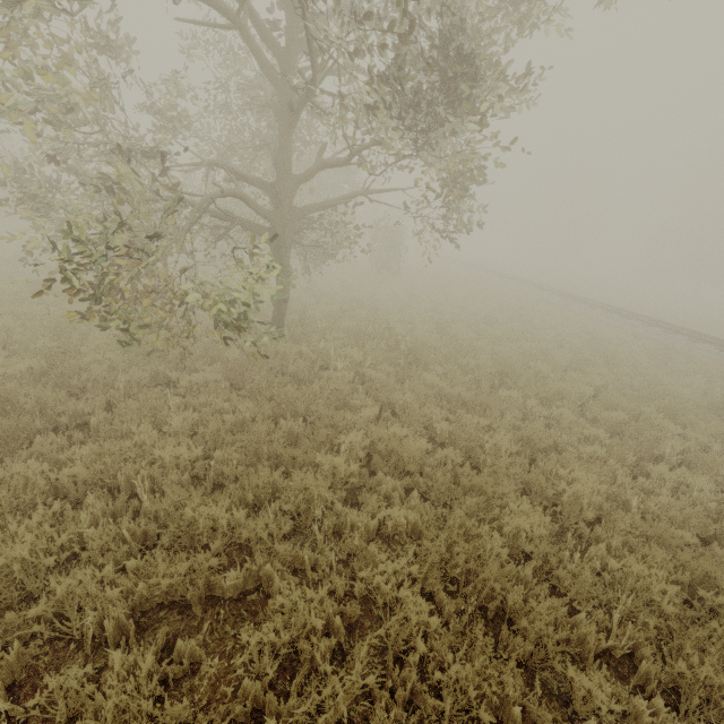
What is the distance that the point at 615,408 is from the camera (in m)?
8.88

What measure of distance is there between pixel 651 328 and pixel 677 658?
64.1 feet

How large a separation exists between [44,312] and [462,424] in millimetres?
10462

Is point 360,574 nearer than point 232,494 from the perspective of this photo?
Yes

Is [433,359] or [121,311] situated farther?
[433,359]

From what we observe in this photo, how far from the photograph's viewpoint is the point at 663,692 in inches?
135

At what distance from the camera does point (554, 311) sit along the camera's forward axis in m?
20.0

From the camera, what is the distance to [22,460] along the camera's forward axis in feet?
15.0

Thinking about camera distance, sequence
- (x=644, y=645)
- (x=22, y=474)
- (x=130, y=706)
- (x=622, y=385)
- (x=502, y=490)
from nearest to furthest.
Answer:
(x=130, y=706), (x=644, y=645), (x=22, y=474), (x=502, y=490), (x=622, y=385)

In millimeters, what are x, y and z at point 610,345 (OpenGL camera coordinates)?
(9759, 645, -14227)

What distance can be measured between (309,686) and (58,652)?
2.13 m

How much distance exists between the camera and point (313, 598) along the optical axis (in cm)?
357

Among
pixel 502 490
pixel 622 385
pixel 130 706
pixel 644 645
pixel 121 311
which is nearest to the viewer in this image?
pixel 130 706

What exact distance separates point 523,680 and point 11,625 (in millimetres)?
4432

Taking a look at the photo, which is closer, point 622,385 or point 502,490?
point 502,490

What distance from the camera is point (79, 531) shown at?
3818mm

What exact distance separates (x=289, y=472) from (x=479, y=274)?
3156 centimetres

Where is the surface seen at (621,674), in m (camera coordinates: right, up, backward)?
(2.53, -3.04, -3.52)

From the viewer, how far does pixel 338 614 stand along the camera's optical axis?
3547 millimetres

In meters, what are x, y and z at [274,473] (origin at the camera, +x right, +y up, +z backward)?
(-1.16, -1.47, -4.79)

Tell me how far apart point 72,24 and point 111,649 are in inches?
239

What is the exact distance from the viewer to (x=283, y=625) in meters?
3.27

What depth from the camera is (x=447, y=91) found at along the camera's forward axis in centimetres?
595
